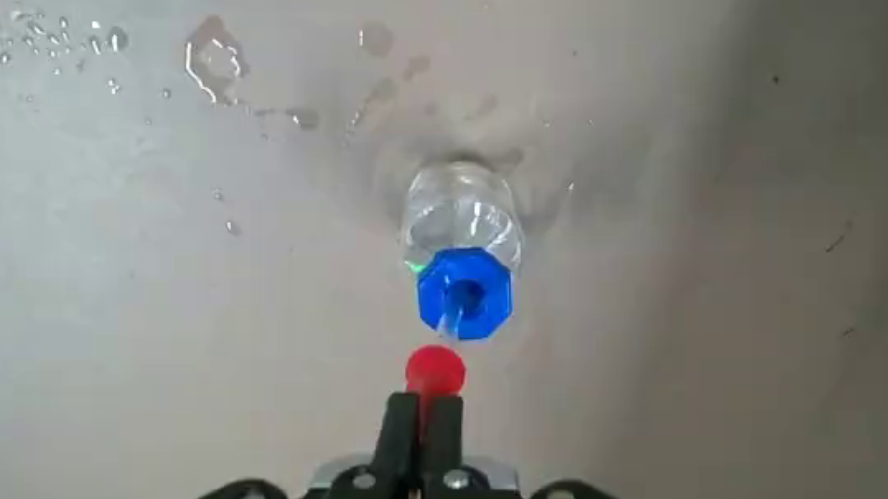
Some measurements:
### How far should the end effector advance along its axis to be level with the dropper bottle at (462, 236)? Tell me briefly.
The dropper bottle at (462, 236) is 118 mm ahead.

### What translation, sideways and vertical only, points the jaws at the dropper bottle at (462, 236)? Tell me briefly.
8 mm right and 27 mm up.

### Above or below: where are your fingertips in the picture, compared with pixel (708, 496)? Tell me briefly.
In the picture, the fingertips are above pixel (708, 496).

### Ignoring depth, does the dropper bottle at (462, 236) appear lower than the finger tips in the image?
No.

